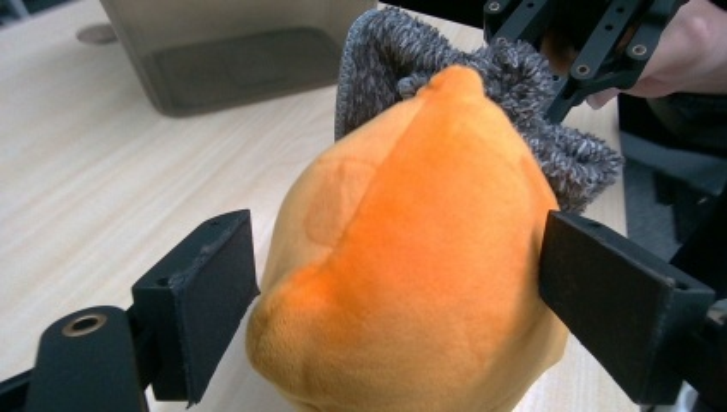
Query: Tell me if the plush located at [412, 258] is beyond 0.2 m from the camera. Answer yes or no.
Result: No.
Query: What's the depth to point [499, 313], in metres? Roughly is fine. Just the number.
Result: 0.09
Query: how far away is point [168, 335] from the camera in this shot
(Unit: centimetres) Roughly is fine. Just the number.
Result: 7
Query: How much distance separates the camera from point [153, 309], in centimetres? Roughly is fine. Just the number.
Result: 7
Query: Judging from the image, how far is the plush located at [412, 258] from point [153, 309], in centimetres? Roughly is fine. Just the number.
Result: 6
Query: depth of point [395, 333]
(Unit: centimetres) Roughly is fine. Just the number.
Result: 10
